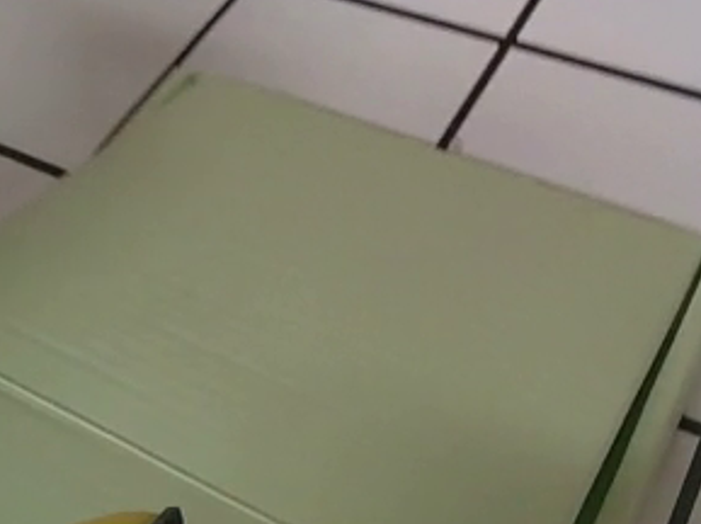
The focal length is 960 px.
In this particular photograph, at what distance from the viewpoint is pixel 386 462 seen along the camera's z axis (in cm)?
19.0

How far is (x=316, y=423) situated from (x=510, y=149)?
0.386 ft

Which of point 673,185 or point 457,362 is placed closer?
point 457,362

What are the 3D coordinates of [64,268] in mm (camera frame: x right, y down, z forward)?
(-62, 1, 220)

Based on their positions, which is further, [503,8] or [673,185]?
[503,8]

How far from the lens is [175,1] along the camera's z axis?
1.121 feet

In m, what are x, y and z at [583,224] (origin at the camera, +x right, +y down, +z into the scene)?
(0.053, -0.009, 0.215)

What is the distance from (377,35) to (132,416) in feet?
0.544

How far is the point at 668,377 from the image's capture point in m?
0.197

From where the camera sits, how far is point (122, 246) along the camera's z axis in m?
0.223

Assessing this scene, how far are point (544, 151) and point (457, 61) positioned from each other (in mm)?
47

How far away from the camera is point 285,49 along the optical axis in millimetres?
318

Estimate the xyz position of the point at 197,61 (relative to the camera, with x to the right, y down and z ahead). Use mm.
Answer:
(-50, -67, 322)

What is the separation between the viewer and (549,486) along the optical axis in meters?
0.183

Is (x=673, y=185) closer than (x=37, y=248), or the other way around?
(x=37, y=248)

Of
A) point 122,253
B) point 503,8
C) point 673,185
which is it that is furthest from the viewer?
point 503,8

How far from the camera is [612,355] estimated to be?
0.195 meters

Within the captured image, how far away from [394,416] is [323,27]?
16.7 cm

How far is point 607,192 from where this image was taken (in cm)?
26.1

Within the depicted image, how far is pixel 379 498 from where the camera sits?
0.608 feet

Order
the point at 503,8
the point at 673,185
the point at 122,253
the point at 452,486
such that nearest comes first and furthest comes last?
the point at 452,486 < the point at 122,253 < the point at 673,185 < the point at 503,8

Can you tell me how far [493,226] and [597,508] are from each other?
0.218 ft

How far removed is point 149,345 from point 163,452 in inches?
1.01
